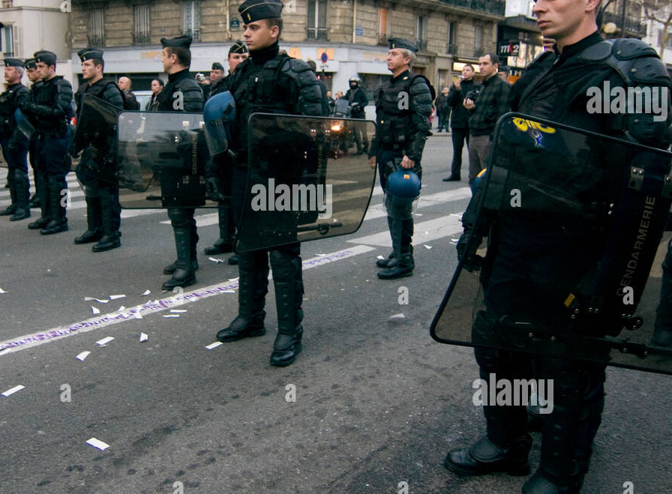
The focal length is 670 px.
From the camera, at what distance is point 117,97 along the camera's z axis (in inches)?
271

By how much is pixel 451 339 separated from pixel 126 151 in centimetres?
420

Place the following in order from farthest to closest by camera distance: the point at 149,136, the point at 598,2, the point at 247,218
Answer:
1. the point at 149,136
2. the point at 247,218
3. the point at 598,2

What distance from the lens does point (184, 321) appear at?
15.4 feet

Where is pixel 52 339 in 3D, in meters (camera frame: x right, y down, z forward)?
(-1.85, 0.60, 4.28)

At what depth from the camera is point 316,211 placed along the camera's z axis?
4.23 m

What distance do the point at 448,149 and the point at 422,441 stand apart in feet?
57.6

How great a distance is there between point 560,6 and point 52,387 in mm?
3061

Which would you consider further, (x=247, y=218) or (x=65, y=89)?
(x=65, y=89)

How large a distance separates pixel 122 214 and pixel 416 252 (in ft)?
14.5

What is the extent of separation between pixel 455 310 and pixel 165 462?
141 cm

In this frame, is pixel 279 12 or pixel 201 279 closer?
pixel 279 12

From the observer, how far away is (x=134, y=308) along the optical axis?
496cm

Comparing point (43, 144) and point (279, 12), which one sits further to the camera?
point (43, 144)

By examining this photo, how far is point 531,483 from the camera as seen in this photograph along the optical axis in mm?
2594

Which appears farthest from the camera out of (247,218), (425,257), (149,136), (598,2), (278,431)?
(425,257)

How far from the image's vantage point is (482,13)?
41.0 m

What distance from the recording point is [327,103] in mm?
4238

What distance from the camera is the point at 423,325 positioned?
4758 millimetres

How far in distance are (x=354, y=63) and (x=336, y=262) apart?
2805 centimetres

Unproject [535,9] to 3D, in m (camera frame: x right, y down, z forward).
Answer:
(0.73, -0.87, 2.49)

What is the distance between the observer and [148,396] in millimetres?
3493

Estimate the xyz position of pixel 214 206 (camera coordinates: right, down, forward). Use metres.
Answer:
(-1.04, -0.35, 5.69)
